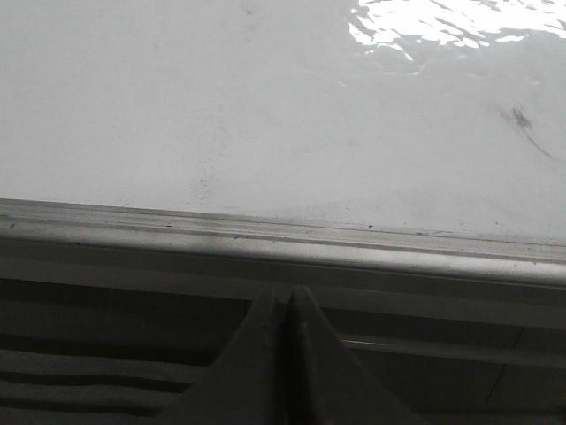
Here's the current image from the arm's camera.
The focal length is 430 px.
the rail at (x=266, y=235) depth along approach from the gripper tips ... 8.6 cm
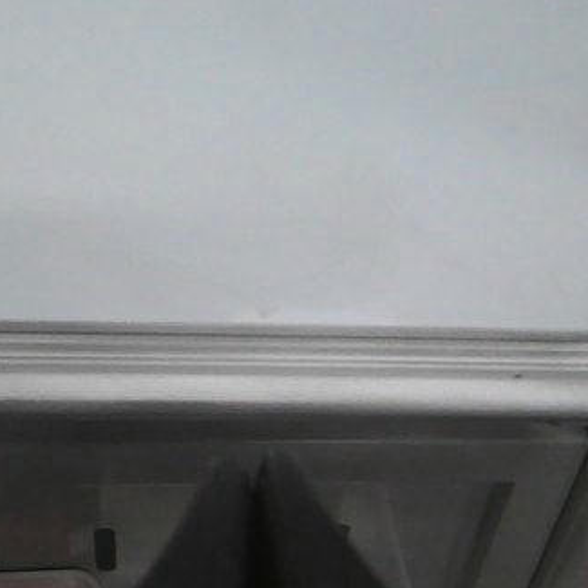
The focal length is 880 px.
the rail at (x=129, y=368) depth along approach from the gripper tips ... 7.7 cm
